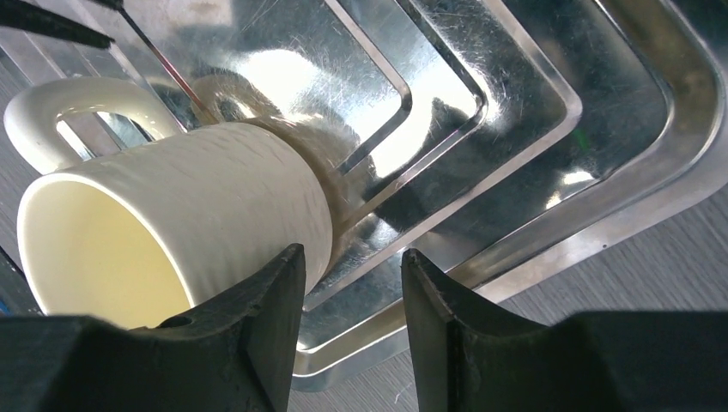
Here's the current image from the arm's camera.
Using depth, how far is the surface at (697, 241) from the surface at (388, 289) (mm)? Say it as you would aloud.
one hundred twenty-three millimetres
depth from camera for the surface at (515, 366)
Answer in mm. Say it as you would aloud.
forty-seven millimetres
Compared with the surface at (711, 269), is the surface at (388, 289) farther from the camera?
yes
